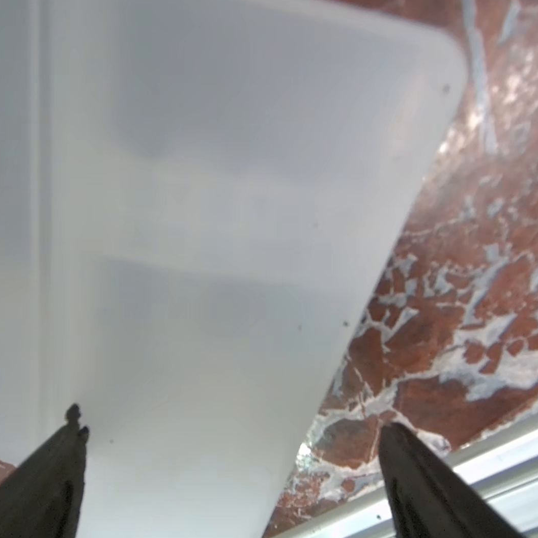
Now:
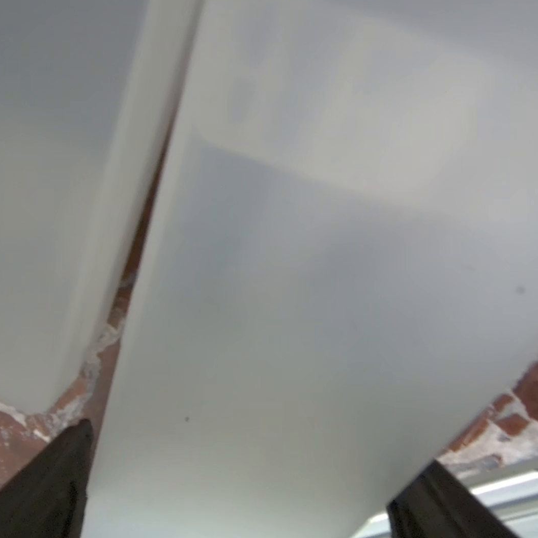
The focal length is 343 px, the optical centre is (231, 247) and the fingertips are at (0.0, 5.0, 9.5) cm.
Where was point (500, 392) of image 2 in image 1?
[384, 409]
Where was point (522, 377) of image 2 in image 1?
[396, 395]
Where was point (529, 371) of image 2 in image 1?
[398, 389]
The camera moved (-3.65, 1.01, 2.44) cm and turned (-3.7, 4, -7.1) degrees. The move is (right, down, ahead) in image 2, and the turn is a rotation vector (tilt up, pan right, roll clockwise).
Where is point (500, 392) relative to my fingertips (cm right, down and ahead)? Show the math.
In image 1: (384, 409)
Lens distortion: small
Without the rotation = (384, 409) rotated by (3.7, -4, 7.1) degrees = (334, 394)
Parallax in x = 334 - 500 = -166 px
Pixels from centre = 334 - 231 = 103 px
Depth = (focal length * move right - pixels from centre * move ahead) / parallax = (343 * (-3.65) - 103 * 2.44) / (-166) = (-1251.95 - 251.32) / (-166) = -1503.27 / (-166) = 9.1 cm
Right of the camera ~ 7.1 cm
Down from the camera ~ 3.6 cm
From the fingertips = (right, down, depth) - fingertips = (7.1, 3.6, 9.1) - (0.0, 5.0, 9.5) = (7.1, -1.4, -0.4) cm
Between the fingers? no
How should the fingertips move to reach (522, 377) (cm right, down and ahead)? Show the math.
In image 1: (396, 395)
Lens distortion: small
Without the rotation = (396, 395) rotated by (3.7, -4, 7.1) degrees = (347, 382)
Parallax in x = 347 - 522 = -175 px
Pixels from centre = 347 - 231 = 116 px
Depth = (focal length * move right - pixels from centre * move ahead) / parallax = (343 * (-3.65) - 116 * 2.44) / (-175) = (-1251.95 - 283.04) / (-175) = -1534.99 / (-175) = 8.8 cm
Right of the camera ~ 7.6 cm
Down from the camera ~ 3.1 cm
From the fingertips = (right, down, depth) - fingertips = (7.6, 3.1, 8.8) - (0.0, 5.0, 9.5) = (7.6, -1.9, -0.7) cm
Between the fingers? no
